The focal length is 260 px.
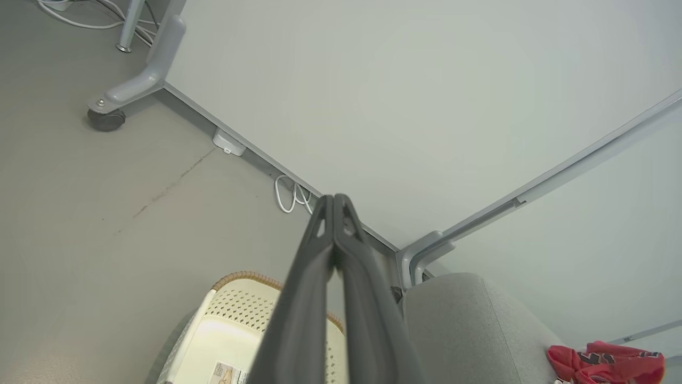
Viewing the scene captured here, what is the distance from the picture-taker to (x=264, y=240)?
2.207 ft

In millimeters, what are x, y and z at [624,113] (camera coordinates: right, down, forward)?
(707, -176, 611)

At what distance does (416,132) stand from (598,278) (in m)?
0.935

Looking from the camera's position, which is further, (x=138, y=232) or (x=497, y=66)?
(x=497, y=66)

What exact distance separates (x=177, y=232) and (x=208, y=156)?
252 millimetres

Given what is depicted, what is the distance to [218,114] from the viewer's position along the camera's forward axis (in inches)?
27.61

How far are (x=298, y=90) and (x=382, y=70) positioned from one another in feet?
0.692

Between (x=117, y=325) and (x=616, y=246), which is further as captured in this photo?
(x=616, y=246)

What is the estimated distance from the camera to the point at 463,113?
64.7cm

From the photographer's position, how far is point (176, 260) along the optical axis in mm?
503

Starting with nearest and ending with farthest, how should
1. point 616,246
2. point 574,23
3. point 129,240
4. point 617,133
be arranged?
1. point 129,240
2. point 574,23
3. point 617,133
4. point 616,246

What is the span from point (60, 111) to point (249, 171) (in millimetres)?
428

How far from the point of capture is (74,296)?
0.371 m

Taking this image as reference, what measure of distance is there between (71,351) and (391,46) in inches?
30.16

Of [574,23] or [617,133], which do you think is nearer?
[574,23]

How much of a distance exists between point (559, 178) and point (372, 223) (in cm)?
56.5

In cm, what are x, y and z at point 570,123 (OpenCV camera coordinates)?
(58.1, -15.5, 63.7)

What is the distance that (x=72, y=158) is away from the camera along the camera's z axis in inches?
18.85

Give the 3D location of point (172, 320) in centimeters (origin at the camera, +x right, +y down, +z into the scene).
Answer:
(-29.2, 23.7, 44.0)

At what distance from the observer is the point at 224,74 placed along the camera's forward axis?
637 millimetres

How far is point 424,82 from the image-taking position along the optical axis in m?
0.612

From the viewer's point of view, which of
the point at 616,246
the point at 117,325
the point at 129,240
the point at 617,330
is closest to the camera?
the point at 117,325

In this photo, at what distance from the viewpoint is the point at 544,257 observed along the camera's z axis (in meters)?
0.902
